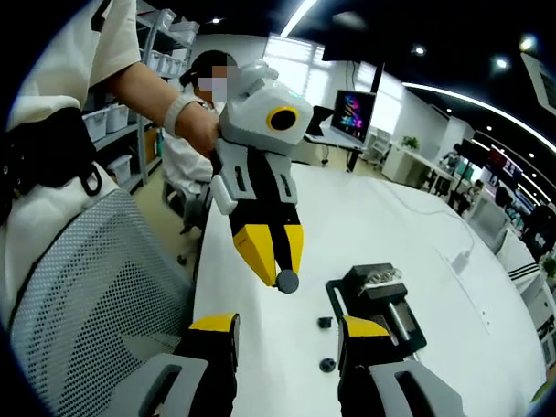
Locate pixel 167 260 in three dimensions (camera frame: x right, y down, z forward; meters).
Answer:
(-0.131, 0.058, 0.197)

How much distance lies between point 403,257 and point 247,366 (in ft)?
1.23

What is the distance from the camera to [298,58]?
10.530ft

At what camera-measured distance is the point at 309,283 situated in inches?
10.44

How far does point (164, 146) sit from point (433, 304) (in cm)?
104.6

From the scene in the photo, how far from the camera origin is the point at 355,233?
1.289 ft

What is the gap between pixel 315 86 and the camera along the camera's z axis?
3.57 metres

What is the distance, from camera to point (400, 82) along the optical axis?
3.37 metres

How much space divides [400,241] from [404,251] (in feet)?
0.12

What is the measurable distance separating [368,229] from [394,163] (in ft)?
12.43

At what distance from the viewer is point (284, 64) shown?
326.5cm

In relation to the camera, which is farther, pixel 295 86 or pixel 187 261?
pixel 295 86

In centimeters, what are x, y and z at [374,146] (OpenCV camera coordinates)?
(215.1, -143.7, 384.3)

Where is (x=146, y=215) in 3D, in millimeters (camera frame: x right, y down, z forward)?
(-1086, 34, 1338)

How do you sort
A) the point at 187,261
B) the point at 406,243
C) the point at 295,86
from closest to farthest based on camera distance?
the point at 406,243 < the point at 187,261 < the point at 295,86

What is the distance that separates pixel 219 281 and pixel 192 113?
217 millimetres

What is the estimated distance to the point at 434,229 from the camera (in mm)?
504

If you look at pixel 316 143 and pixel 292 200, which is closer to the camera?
pixel 292 200

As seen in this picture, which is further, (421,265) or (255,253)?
(421,265)

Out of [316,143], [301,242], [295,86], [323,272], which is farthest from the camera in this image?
[295,86]

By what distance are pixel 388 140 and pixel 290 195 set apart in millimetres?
4429

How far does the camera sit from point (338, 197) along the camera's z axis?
52.9 centimetres

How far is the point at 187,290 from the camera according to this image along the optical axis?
22.0cm
